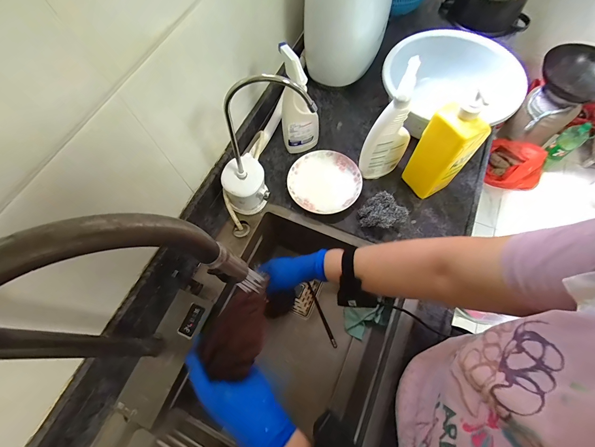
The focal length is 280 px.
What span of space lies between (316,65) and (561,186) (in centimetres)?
147.2

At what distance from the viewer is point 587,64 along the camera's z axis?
1.214 metres

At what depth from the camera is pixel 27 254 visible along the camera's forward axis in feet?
0.583

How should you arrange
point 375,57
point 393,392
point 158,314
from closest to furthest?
point 393,392, point 158,314, point 375,57

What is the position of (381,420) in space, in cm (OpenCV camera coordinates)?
(15.2, 35.6, 50.5)

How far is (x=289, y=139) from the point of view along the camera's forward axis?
2.242ft

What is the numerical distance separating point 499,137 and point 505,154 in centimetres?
9.4

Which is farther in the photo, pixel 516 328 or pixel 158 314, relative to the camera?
pixel 158 314

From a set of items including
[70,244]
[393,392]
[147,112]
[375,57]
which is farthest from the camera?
[375,57]

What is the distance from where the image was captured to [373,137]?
576mm

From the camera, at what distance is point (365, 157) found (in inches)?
24.60

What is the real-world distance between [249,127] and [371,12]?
40.4cm

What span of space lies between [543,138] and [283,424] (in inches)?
72.36

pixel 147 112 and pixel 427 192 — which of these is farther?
pixel 427 192

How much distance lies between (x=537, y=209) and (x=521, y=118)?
0.467m

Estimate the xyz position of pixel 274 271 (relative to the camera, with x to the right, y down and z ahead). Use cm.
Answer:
(-4.2, 8.8, 50.9)

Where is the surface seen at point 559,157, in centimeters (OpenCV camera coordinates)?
(129.4, -32.7, 137.8)

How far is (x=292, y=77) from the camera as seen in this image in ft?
1.759

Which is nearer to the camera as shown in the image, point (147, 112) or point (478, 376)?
point (478, 376)

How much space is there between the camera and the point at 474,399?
0.241 meters

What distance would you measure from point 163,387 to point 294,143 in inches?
22.66

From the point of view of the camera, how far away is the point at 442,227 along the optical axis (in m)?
0.628

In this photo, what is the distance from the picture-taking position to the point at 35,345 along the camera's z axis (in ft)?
0.928
